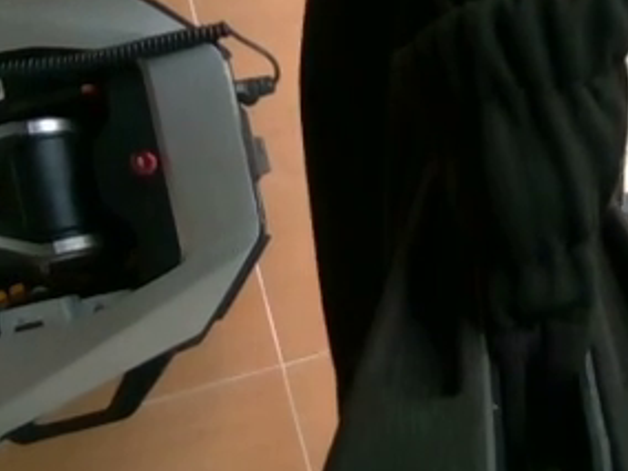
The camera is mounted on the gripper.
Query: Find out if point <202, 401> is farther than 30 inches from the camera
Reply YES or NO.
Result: YES.
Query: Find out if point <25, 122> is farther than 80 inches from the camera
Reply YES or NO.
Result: NO.
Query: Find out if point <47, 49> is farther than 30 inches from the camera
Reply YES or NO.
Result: YES.
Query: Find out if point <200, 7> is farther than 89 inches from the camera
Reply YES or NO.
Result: NO.
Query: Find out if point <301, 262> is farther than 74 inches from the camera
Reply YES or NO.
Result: NO.
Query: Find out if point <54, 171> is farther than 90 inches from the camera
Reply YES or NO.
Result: NO.
